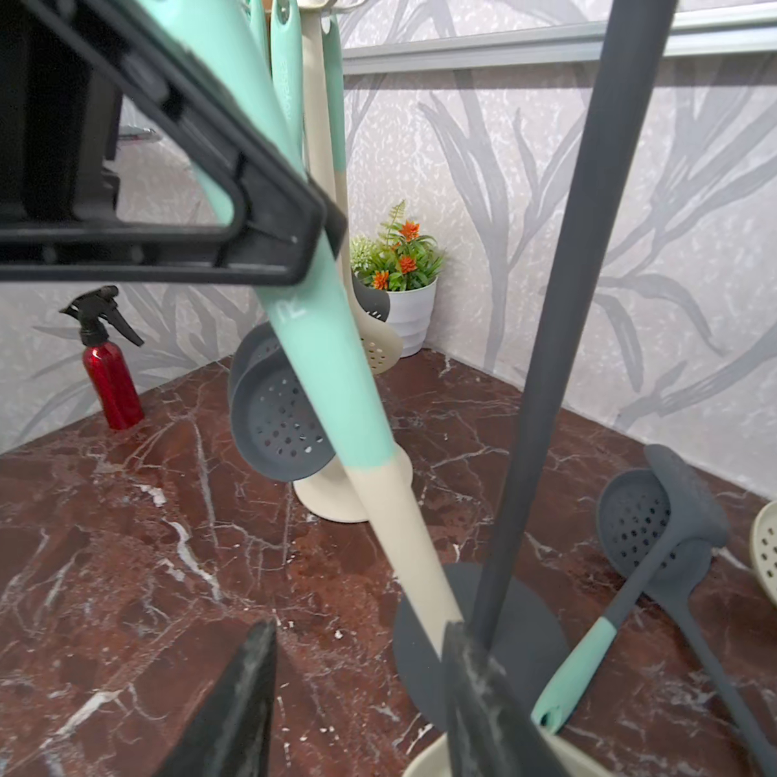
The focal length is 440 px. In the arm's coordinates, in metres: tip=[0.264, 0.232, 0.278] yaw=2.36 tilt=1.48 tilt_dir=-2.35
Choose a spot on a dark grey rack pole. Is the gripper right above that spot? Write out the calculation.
Dark grey rack pole: at (639, 39)
Where the gripper would land: below the image
Gap right in the image: about 0.096 m
Gap up in the image: about 0.123 m
Image right, in the arm's axes = (cos(yaw), sin(yaw)) = (cos(2.36), sin(2.36)) = (-0.710, 0.704)
Image up, in the arm's axes = (-sin(yaw), cos(yaw)) = (-0.704, -0.710)
Move = gap right * image right + gap up * image up = 0.096 * (-0.710, 0.704) + 0.123 * (-0.704, -0.710) = (-0.155, -0.020) m
Goal = tip + move = (0.264, 0.232) + (-0.155, -0.020) = (0.109, 0.212) m
Distance to move = sqrt((-0.155)^2 + (-0.020)^2) = 0.156 m
Lined up (within 0.02 m)? 0.156 >= 0.02, so no
